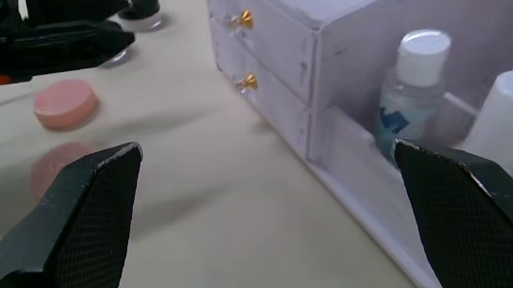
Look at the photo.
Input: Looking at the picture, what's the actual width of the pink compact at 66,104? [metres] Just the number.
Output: 0.051
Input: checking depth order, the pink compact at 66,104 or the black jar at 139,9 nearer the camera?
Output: pink compact
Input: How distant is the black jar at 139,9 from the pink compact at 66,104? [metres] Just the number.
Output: 0.160
